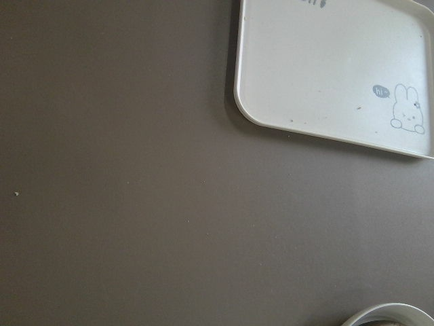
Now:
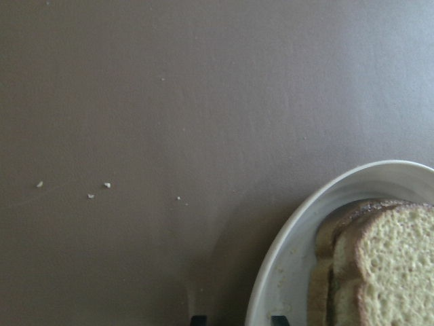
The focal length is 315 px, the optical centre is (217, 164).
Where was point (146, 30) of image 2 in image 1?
[270, 239]
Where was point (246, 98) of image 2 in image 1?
[319, 267]
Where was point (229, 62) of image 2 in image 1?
[310, 247]
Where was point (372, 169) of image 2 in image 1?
[391, 306]
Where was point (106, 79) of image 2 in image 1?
[253, 269]
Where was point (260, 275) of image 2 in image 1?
out of view
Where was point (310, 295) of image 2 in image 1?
out of view
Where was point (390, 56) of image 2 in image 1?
[401, 223]
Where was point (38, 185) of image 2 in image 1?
out of view
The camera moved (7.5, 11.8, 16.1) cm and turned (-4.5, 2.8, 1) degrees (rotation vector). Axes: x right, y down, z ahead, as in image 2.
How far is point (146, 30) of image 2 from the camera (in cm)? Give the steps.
Match in image 1: (270, 239)
Lens distortion: small
Without the rotation = (270, 239) rotated by (4.5, -2.8, -1) degrees = (255, 212)
Parallax in y = 212 - 30 = 182 px
Pixels from centre = 212 - 164 = 48 px
Depth = (focal length · move down - pixels from centre · move ahead) / parallax = (315 · 11.8 - 48 · 16.1) / 182 = (3717 - 772.8) / 182 = 2944.2 / 182 = 16.2 cm
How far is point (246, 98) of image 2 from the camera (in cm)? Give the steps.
Match in image 1: (319, 267)
Lens distortion: small
Without the rotation = (319, 267) rotated by (4.5, -2.8, -1) degrees = (302, 237)
Parallax in y = 237 - 98 = 139 px
Pixels from centre = 237 - 164 = 73 px
Depth = (focal length · move down - pixels from centre · move ahead) / parallax = (315 · 11.8 - 73 · 16.1) / 139 = (3717 - 1175.3) / 139 = 2541.7 / 139 = 18.3 cm
